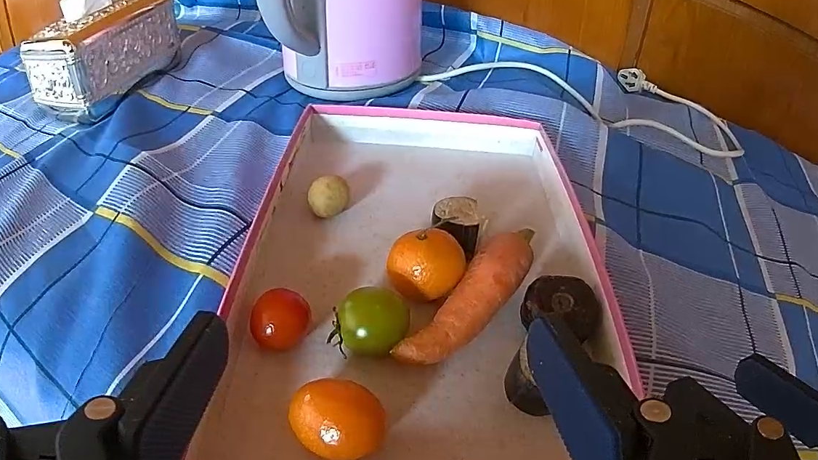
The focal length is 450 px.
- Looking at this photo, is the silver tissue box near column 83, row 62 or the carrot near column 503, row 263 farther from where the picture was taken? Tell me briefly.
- The silver tissue box.
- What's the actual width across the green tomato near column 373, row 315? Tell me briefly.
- Something like 33 millimetres.
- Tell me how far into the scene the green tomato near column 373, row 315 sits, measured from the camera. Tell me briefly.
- Depth: 193 millimetres.
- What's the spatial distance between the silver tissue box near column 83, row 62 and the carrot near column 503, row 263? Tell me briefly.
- My estimate is 417 millimetres.
